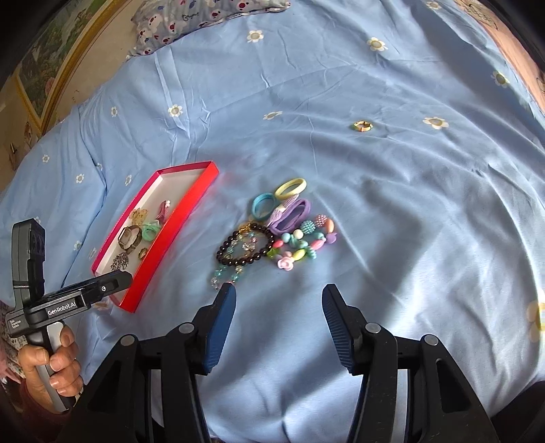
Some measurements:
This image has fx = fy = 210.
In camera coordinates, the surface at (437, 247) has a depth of 12.8 cm.
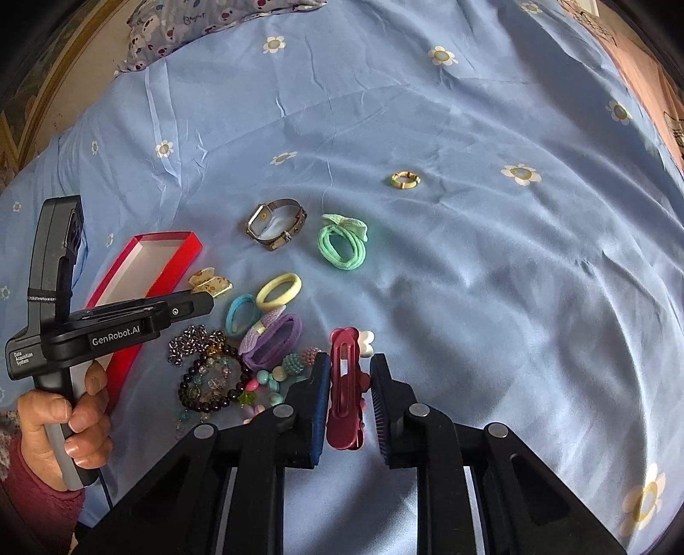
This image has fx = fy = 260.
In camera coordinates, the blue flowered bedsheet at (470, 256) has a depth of 16.3 cm.
